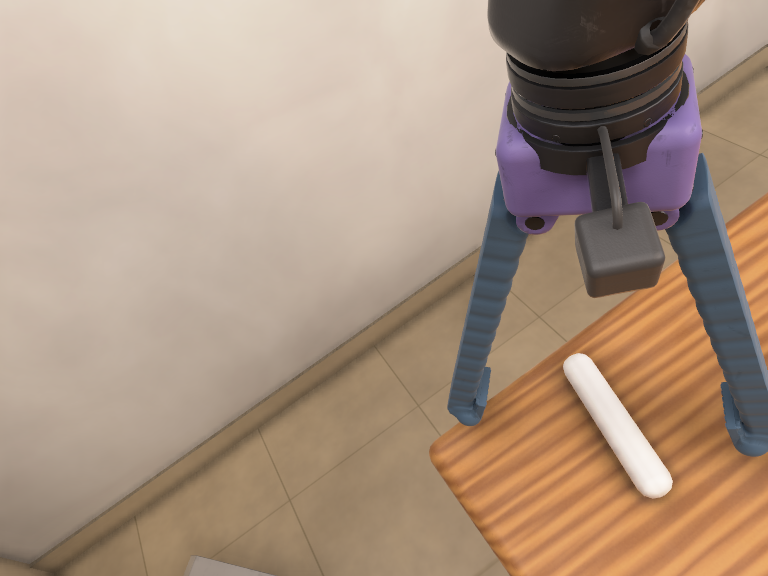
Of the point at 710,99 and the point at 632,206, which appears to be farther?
the point at 710,99

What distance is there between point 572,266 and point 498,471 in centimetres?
110.9

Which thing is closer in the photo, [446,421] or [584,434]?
[584,434]

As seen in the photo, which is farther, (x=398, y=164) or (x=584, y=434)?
(x=398, y=164)

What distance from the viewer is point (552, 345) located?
135.7cm

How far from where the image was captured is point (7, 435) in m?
1.109

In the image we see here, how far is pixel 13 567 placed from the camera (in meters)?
1.317

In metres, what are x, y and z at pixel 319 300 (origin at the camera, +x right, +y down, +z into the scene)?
(-0.162, 0.031, 1.331)

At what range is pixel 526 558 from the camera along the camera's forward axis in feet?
1.419

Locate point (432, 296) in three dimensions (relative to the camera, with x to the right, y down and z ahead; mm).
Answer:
(140, 25, 1535)

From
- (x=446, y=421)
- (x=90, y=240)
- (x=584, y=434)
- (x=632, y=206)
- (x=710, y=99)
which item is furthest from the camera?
(x=710, y=99)

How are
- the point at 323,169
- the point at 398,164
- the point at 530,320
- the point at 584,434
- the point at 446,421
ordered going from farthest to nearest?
the point at 530,320, the point at 446,421, the point at 398,164, the point at 323,169, the point at 584,434

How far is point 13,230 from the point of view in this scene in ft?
2.895

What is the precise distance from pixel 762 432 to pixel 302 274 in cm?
99.9

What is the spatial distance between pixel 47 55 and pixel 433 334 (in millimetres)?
1066

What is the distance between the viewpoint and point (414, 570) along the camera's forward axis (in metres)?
1.145

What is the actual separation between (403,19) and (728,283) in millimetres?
908

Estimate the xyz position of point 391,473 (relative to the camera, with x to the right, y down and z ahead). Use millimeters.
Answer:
(18, 451, 1290)

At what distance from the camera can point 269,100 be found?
3.179ft

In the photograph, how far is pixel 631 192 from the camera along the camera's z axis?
21.8cm

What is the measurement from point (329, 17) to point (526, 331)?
89.2 centimetres

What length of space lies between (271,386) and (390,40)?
905mm

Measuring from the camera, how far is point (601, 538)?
42.4 cm
